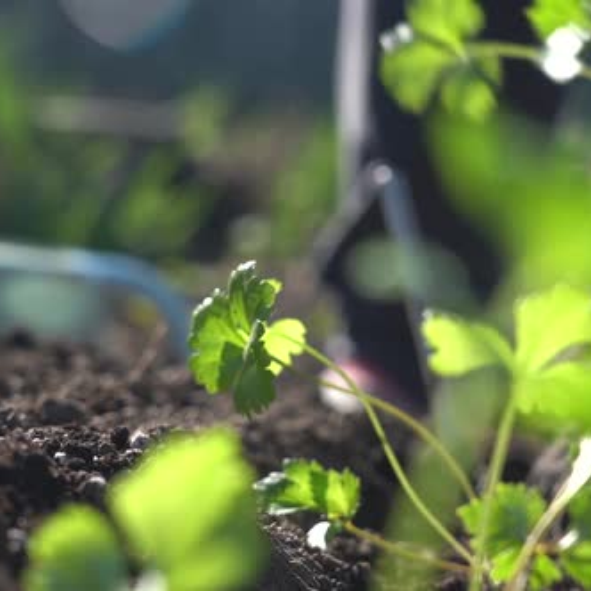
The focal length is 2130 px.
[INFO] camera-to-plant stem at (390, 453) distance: 55 centimeters
